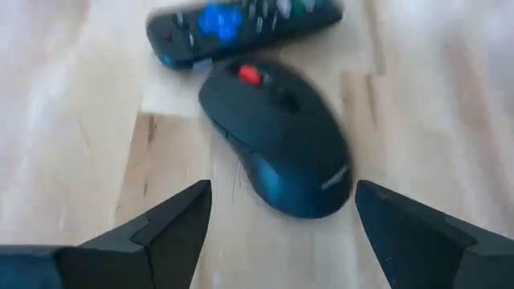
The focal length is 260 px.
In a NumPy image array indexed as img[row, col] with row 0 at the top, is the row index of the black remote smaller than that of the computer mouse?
yes
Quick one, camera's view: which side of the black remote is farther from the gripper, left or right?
left
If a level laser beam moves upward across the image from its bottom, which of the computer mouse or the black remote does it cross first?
the computer mouse
